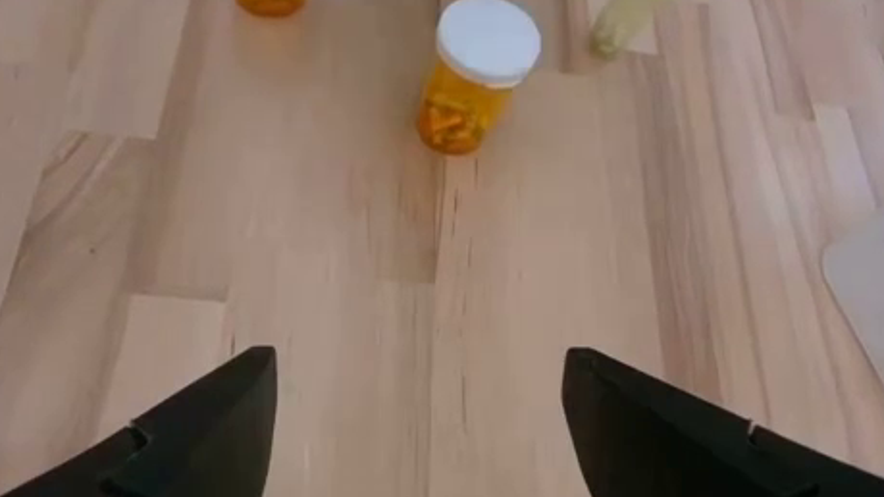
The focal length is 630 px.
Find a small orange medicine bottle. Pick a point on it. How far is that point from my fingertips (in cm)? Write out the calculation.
Where the fingertips would meet: at (431, 372), depth ≈ 10.9 cm
Small orange medicine bottle: at (486, 29), depth ≈ 27.2 cm
Forward = object depth − fingertip depth = 27.2 − 10.9 = 16.3 cm
Right of the fingertips ≈ 4.0 cm
Down from the fingertips ≈ -12.2 cm
Total distance = √(forward² + right² + down²) = √(16.3² + 4.0² + (-12.2)²) = 20.7 cm
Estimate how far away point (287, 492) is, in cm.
24.7
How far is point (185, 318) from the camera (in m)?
0.269
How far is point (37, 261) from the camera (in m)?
0.269
